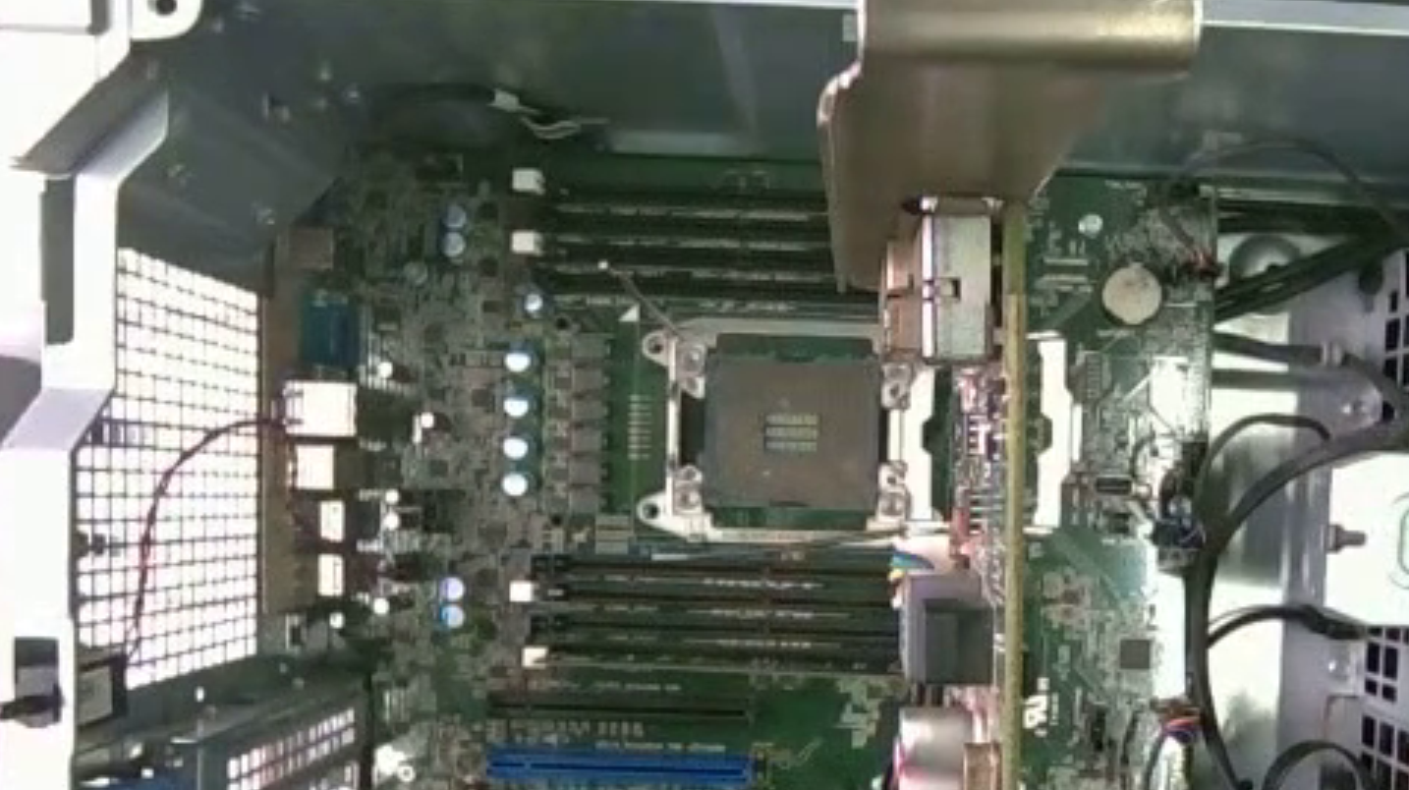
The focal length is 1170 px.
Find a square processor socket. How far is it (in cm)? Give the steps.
Pixel: (794, 428)
Edge pixels: (706, 431), (880, 438)
Size in pixels = √((880 - 706)² + (438 - 431)²) = 174 px
True size ≈ 5.9 cm
Depth = focal length · true size / size in pixels = 1170 · 5.9 / 174 = 39.7 cm
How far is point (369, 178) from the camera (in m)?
0.388
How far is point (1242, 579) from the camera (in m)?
0.408
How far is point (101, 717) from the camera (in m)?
0.262
